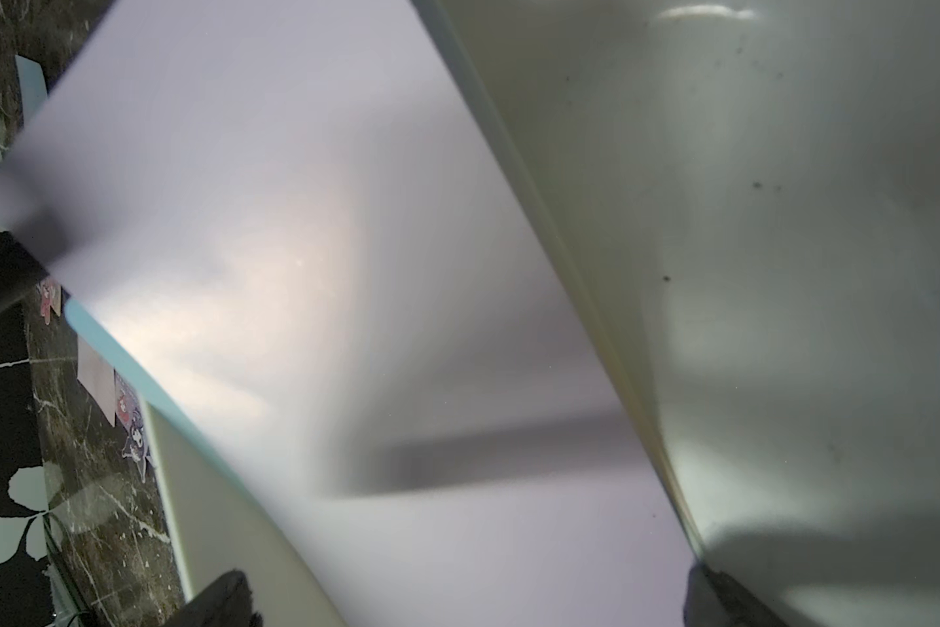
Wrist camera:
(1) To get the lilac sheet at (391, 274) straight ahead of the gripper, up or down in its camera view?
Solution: up
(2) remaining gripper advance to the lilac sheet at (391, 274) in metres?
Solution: 0.021
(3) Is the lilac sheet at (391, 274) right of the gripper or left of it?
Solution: left
